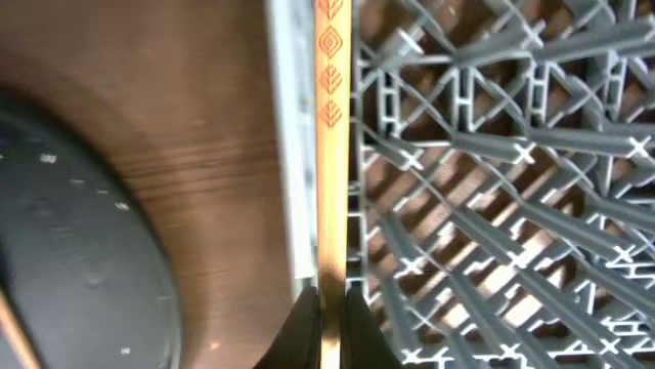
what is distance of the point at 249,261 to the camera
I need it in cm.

26.8 cm

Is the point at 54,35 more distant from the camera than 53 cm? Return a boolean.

False

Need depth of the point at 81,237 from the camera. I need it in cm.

26.0 cm

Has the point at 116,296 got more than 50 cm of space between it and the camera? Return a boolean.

False

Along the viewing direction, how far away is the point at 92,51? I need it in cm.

23.6 cm

